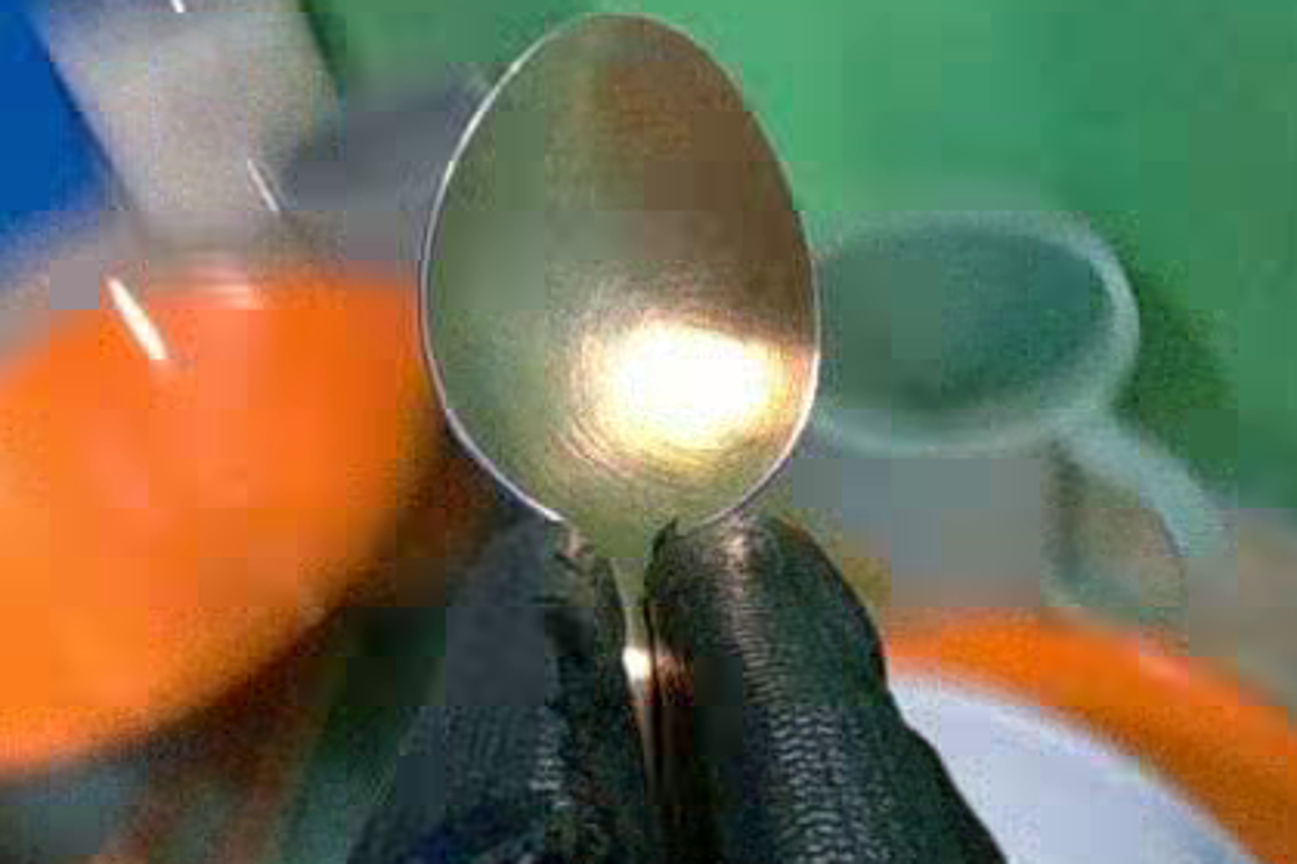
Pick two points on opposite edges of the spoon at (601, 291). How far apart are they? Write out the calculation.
Real span ≈ 4.1 cm
Endpoints: (433, 375), (791, 197)
Span in pixels = sqrt((791 - 433)^2 + (375 - 197)^2) = 400 px
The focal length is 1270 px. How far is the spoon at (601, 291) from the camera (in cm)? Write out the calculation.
Depth = focal length * real span / span in pixels = 1270 * 4.1 / 400 = 13.0 cm
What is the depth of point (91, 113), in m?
0.56
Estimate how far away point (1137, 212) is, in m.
0.28
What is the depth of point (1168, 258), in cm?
28.3
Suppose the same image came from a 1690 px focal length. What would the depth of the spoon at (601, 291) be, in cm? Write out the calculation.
Depth = focal length * real span / span in pixels = 1690 * 4.1 / 400 = 17.3 cm
